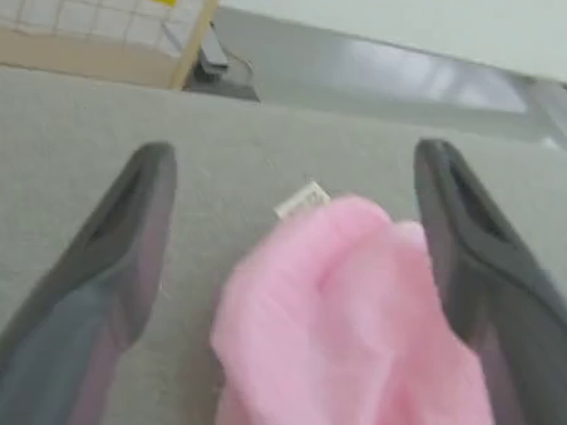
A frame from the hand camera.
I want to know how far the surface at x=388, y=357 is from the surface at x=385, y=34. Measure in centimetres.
113.2 cm.
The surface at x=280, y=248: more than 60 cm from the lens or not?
No.
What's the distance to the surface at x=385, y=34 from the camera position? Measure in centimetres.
126.6 cm.
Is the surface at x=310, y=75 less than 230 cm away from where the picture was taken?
Yes.
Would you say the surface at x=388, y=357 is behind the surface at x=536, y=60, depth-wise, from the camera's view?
No.
